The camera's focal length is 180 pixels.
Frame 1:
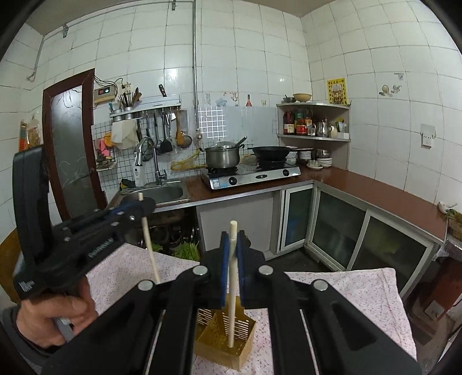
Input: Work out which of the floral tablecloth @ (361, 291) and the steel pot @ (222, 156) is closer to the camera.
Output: the floral tablecloth
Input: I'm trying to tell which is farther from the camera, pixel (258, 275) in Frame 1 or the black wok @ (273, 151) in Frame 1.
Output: the black wok @ (273, 151) in Frame 1
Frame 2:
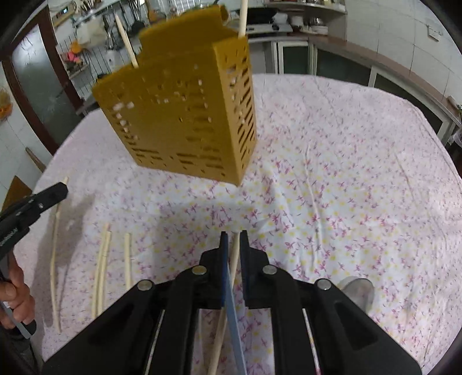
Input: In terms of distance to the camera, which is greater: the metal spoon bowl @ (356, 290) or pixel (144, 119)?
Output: pixel (144, 119)
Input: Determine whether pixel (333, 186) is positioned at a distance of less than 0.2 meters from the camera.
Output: yes
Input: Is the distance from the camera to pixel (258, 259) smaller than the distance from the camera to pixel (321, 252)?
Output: yes
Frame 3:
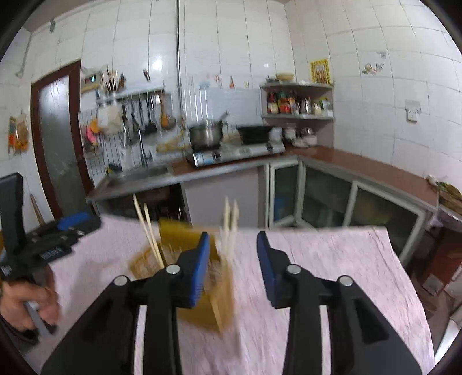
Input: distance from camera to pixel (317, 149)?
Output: 1.52 meters
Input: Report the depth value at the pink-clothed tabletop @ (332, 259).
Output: 0.36 meters
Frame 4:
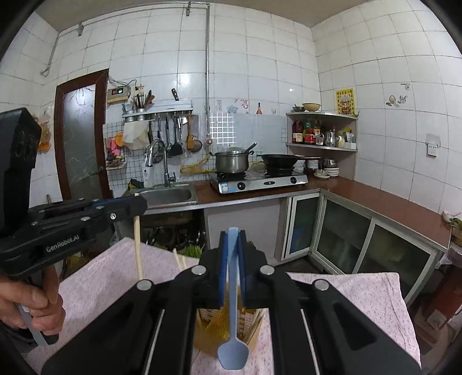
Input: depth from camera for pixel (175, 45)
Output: 1.17 meters
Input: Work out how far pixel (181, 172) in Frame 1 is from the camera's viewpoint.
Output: 1.49 meters
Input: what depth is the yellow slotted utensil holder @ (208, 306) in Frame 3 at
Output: 0.19 meters
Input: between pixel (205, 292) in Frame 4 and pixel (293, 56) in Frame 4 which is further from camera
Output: pixel (293, 56) in Frame 4
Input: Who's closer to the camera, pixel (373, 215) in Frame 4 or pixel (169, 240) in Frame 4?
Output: pixel (373, 215) in Frame 4
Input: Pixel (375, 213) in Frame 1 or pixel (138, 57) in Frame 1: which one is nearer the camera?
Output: pixel (375, 213) in Frame 1
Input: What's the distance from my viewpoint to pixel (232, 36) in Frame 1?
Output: 1.26 meters
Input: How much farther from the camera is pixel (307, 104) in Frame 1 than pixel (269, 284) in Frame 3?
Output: 1.31 meters
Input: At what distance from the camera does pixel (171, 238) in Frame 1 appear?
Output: 1.37 meters
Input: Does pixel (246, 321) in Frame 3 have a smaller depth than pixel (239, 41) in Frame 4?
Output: yes
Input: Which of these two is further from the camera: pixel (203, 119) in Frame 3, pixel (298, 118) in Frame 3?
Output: pixel (298, 118) in Frame 3
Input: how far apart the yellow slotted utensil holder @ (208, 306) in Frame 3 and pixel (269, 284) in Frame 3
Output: 0.16 meters
